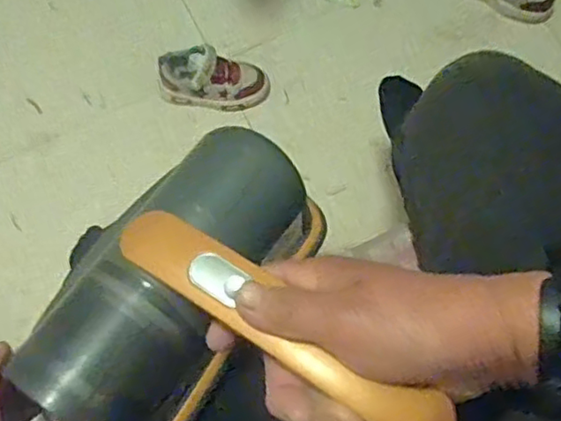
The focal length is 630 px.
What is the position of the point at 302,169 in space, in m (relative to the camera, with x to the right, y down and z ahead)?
(0.040, -0.077, 1.185)

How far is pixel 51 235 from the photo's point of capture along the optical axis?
113.1cm

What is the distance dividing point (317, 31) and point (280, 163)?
0.992 meters

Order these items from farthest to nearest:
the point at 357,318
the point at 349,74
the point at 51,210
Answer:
the point at 349,74 → the point at 51,210 → the point at 357,318

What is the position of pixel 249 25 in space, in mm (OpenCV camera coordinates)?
(-64, -375, 1278)

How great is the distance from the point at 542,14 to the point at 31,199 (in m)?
1.020

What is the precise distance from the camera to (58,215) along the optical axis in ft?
3.721

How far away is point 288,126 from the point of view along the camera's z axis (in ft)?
3.981

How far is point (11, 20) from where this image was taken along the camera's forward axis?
1244 millimetres

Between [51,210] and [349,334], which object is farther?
[51,210]

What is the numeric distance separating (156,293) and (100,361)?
4.2 centimetres

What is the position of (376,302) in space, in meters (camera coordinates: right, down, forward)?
(0.037, 0.036, 0.249)

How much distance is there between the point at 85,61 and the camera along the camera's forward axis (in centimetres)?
123.0

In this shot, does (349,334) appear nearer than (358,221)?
Yes

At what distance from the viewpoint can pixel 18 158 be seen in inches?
45.00

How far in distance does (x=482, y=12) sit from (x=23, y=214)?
0.976 meters

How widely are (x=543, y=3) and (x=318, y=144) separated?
0.514m

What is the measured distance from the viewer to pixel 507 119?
18.07 inches

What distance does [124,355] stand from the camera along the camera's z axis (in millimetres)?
303

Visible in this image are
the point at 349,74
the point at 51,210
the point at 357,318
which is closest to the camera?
the point at 357,318

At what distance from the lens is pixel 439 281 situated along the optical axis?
25.1 cm

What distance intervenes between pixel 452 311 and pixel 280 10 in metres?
1.133

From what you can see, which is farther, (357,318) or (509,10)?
(509,10)
